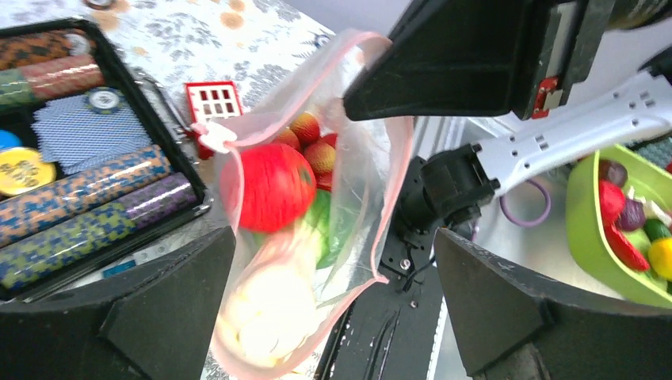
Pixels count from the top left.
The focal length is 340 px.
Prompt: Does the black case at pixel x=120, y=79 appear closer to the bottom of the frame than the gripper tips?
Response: No

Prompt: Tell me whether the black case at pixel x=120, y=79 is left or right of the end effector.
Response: Left

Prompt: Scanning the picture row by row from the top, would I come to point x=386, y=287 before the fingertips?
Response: No

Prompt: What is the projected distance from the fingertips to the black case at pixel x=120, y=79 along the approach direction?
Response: 287 mm

